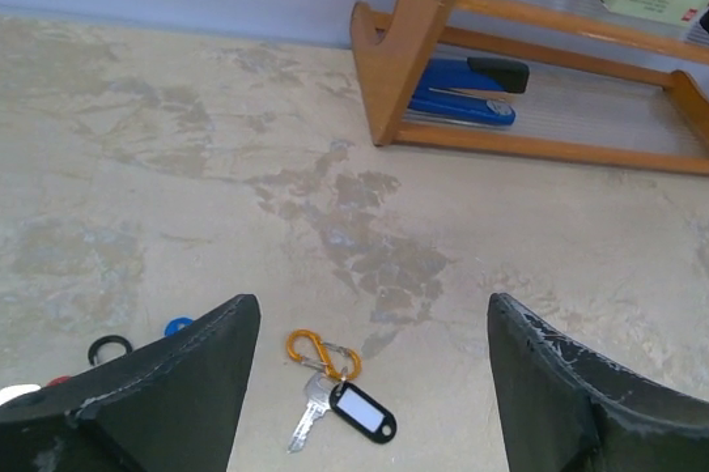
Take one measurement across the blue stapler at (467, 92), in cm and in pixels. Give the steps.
Real span ≈ 6.3 cm
Opposite edges: (465, 122), (471, 58)
Apparent span = √((471 - 465)² + (122 - 58)²) = 64 px
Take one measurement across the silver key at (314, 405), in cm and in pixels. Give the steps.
Real span ≈ 4.5 cm
Opposite edges: (303, 447), (324, 374)
Apparent span = √((324 - 303)² + (447 - 374)²) = 76 px
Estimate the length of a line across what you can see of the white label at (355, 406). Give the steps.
Real span ≈ 3.0 cm
Opposite edges: (341, 395), (378, 424)
Apparent span = √((378 - 341)² + (424 - 395)²) = 47 px
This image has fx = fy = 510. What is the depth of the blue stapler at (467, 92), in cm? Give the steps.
Distance = focal length × real span / apparent span = 510 × 6.3 / 64 = 50.2 cm
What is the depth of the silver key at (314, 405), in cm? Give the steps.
Distance = focal length × real span / apparent span = 510 × 4.5 / 76 = 30.2 cm
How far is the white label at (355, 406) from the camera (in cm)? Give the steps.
Distance = focal length × real span / apparent span = 510 × 3.0 / 47 = 32.6 cm
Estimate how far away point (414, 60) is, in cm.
39.3
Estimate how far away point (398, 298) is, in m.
0.384
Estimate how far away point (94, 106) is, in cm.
39.4
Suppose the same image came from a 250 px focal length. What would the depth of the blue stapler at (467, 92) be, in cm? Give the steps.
Distance = focal length × real span / apparent span = 250 × 6.3 / 64 = 24.6 cm
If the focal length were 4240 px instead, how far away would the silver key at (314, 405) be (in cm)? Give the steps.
Distance = focal length × real span / apparent span = 4240 × 4.5 / 76 = 251.1 cm
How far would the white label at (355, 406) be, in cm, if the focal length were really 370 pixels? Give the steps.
Distance = focal length × real span / apparent span = 370 × 3.0 / 47 = 23.6 cm
